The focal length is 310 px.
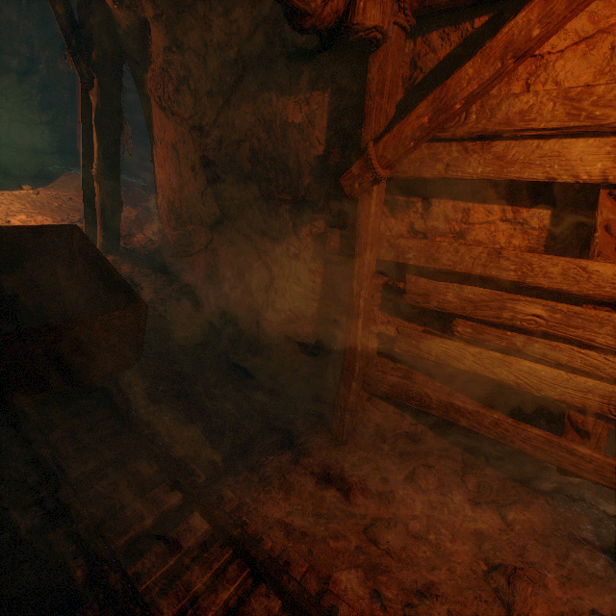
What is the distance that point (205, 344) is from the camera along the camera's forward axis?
14.9ft

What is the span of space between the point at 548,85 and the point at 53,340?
3915 mm

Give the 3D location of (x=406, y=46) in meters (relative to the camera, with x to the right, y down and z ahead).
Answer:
(0.79, -2.08, 2.46)

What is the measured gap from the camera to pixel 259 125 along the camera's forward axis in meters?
3.37

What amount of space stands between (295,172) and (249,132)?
0.77 m

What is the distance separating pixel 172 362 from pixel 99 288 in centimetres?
144

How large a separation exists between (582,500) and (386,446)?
196 cm

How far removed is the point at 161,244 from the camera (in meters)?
5.75

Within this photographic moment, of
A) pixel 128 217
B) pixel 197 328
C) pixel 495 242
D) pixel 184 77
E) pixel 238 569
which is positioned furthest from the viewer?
pixel 128 217

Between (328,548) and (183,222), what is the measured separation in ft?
15.4

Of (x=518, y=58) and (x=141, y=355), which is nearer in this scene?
(x=518, y=58)

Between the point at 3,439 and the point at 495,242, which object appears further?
the point at 3,439

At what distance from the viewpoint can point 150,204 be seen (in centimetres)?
802

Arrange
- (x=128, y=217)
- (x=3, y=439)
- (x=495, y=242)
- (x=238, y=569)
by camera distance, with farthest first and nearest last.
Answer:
(x=128, y=217), (x=3, y=439), (x=495, y=242), (x=238, y=569)

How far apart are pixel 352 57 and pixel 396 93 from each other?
0.41 m

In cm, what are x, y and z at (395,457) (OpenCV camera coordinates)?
(91, 156, 321)

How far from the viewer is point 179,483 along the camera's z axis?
2.77m

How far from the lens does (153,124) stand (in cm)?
447

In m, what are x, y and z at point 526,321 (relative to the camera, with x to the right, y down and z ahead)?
(1.61, 0.10, 2.26)

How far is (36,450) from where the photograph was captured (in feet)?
8.96

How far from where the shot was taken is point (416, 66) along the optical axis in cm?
248

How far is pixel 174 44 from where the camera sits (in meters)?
3.58

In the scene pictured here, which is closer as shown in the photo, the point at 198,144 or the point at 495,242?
the point at 495,242
